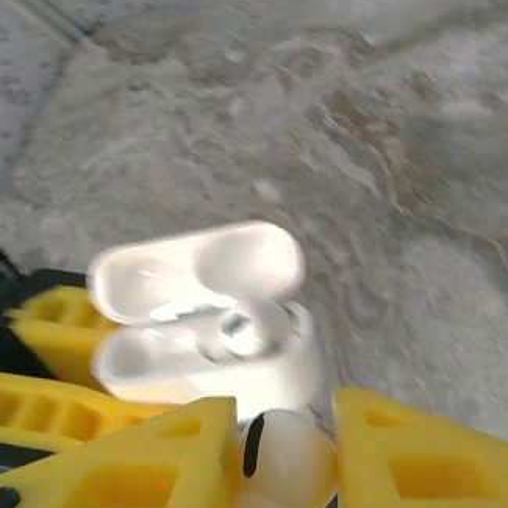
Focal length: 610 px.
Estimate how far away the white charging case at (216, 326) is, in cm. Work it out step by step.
Physical size ≈ 5.8 cm
Edge pixels: (101, 346), (307, 311)
Apparent size = √((307 − 101)² + (346 − 311)²) = 209 px
Distance = focal length × physical size / apparent size = 610 × 5.8 / 209 = 16.9 cm
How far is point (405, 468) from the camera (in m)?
0.07
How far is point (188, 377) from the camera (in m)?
0.15
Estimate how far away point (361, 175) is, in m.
0.42
